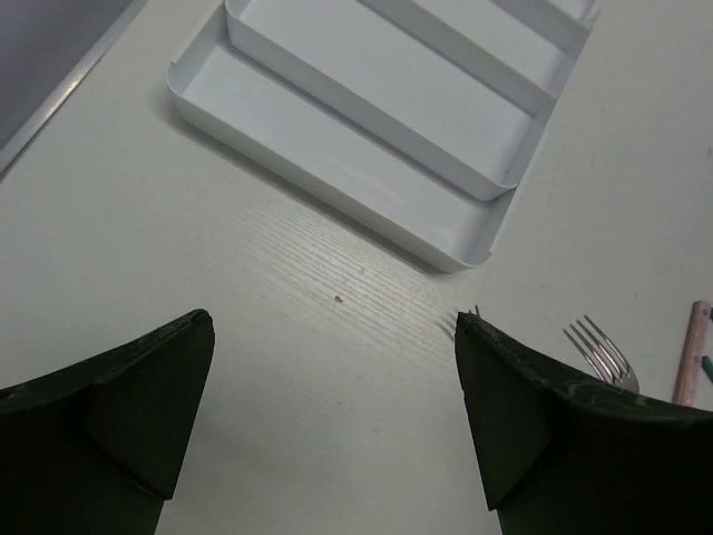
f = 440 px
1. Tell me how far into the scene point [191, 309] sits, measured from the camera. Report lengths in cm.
Approx. 32.2 centimeters
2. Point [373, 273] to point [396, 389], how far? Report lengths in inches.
Approx. 3.7 inches
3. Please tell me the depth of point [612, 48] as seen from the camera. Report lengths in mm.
Approx. 430 millimeters
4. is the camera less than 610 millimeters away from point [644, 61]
Yes
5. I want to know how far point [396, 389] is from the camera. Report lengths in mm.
Approx. 344 millimeters
